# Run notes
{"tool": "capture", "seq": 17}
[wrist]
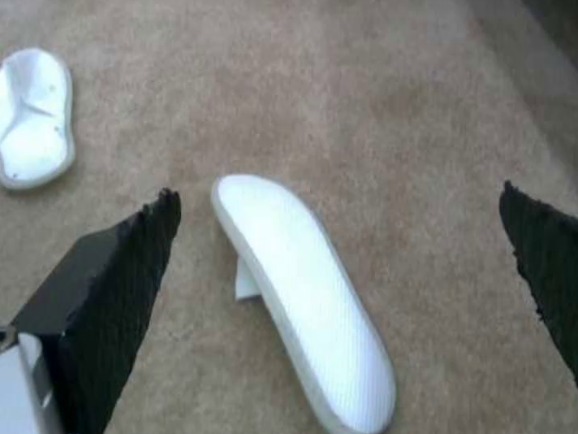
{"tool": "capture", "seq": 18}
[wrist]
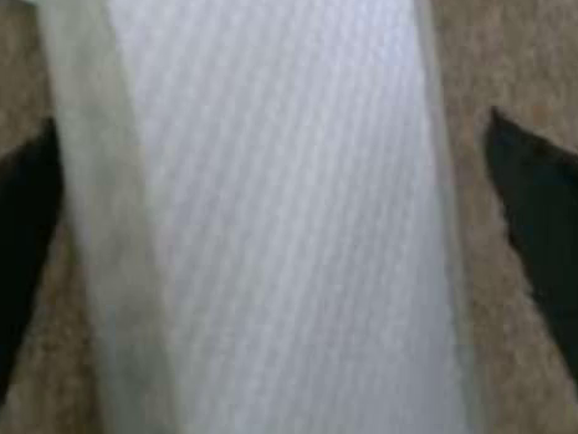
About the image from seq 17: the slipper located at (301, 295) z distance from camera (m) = 0.335
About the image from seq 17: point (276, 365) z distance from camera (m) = 0.350
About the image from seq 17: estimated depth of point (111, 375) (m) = 0.088
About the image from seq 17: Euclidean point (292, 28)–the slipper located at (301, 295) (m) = 0.512
